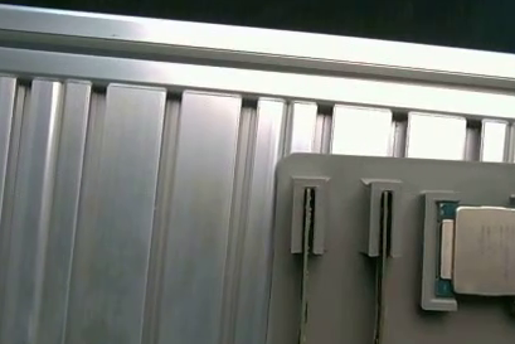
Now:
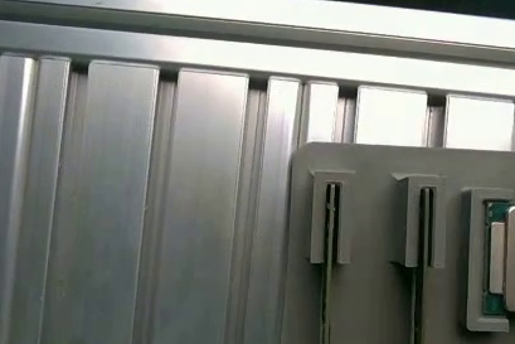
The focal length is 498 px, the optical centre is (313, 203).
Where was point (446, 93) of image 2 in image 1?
[408, 111]
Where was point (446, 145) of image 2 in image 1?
[407, 155]
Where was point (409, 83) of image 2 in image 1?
[377, 103]
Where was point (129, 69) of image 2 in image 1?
[140, 92]
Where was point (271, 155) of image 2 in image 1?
[260, 164]
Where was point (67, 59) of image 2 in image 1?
[89, 83]
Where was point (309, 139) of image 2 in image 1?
[292, 150]
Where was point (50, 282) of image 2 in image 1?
[75, 271]
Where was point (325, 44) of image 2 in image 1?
[306, 70]
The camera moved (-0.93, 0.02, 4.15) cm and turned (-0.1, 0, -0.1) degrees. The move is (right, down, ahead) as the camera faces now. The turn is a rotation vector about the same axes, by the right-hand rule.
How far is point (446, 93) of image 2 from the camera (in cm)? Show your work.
In image 1: (408, 111)
Lens distortion: small
Without the rotation = (408, 111) rotated by (0.1, 0, 0.1) degrees = (408, 110)
Disparity in x = 408 - 446 = -38 px
Pixels from centre = 408 - 313 = 95 px
Depth = (focal length * move right - pixels from centre * move ahead) / disparity = (498 * (-0.93) - 95 * 4.15) / (-38) = (-463.14 - 394.25) / (-38) = -857.39 / (-38) = 22.6 cm
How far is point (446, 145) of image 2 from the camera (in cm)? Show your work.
In image 1: (407, 155)
Lens distortion: small
Without the rotation = (407, 155) rotated by (0.1, 0, 0.1) degrees = (407, 154)
Disparity in x = 407 - 446 = -39 px
Pixels from centre = 407 - 313 = 94 px
Depth = (focal length * move right - pixels from centre * move ahead) / disparity = (498 * (-0.93) - 94 * 4.15) / (-39) = (-463.14 - 390.1) / (-39) = -853.24 / (-39) = 21.9 cm
